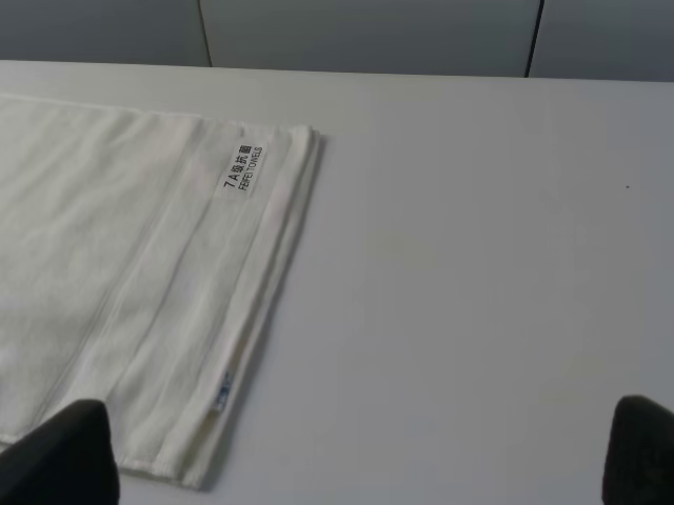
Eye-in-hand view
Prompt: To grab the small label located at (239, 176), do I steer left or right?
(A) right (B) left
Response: B

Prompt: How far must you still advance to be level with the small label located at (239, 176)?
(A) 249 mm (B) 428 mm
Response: B

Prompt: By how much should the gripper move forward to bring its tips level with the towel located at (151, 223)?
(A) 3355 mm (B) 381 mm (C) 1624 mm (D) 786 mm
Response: B

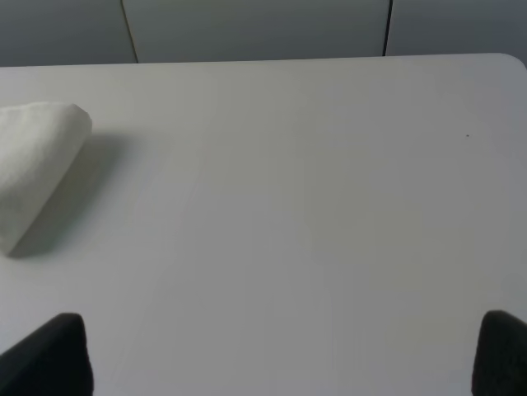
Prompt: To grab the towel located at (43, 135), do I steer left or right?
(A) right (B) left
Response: B

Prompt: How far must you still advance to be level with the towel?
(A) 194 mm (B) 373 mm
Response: B

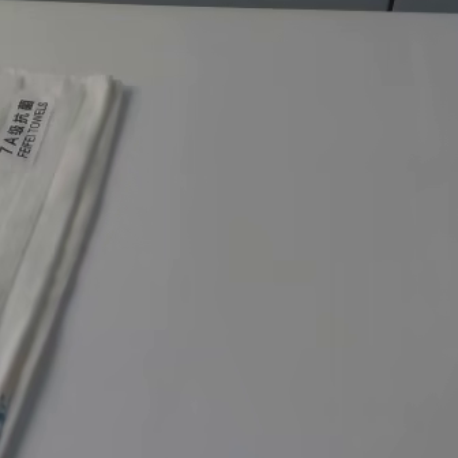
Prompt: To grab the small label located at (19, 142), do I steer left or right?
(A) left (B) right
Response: A

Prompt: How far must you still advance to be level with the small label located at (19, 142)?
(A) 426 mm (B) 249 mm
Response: A

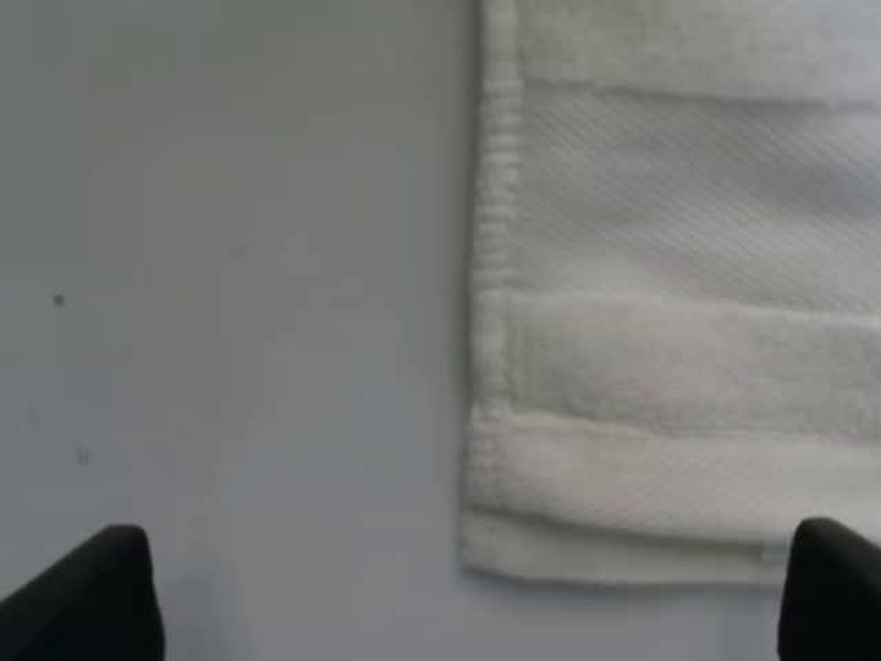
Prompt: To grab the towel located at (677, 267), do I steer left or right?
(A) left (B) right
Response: B

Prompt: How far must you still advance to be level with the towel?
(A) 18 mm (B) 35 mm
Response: A

